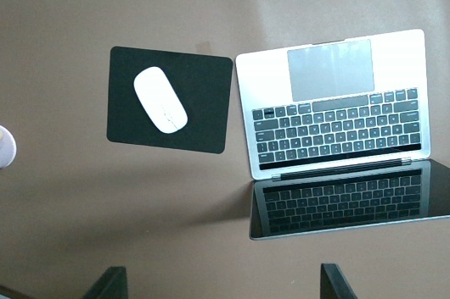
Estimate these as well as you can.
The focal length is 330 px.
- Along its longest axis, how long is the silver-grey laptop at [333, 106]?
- Roughly 30.2 cm
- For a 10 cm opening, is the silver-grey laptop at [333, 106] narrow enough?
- No
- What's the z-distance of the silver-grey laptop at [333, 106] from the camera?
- Roughly 54.3 cm
